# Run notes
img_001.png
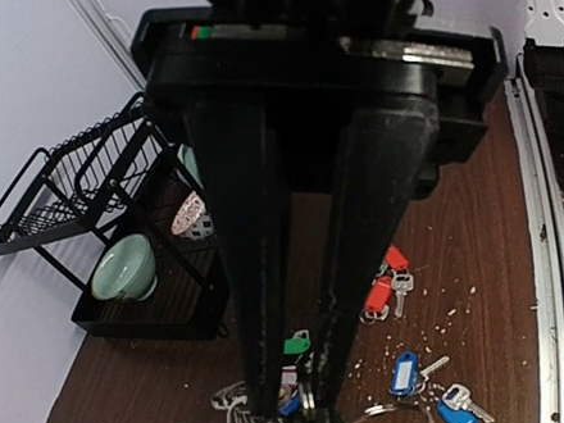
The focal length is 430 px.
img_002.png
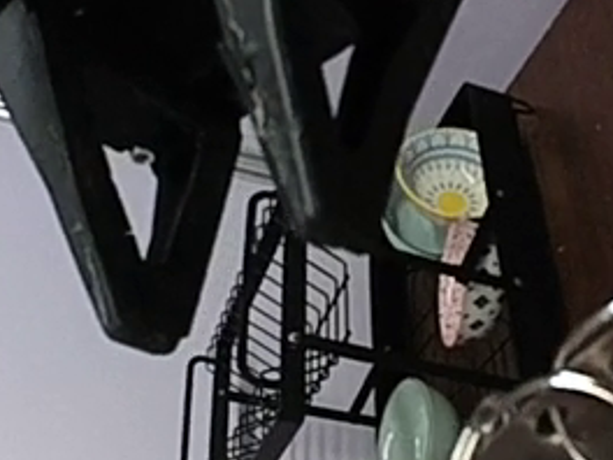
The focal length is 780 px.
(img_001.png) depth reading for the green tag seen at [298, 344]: 47.1 centimeters
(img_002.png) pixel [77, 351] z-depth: 82.0 centimeters
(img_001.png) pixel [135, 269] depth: 60.3 centimeters
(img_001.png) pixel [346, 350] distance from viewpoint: 9.5 centimeters
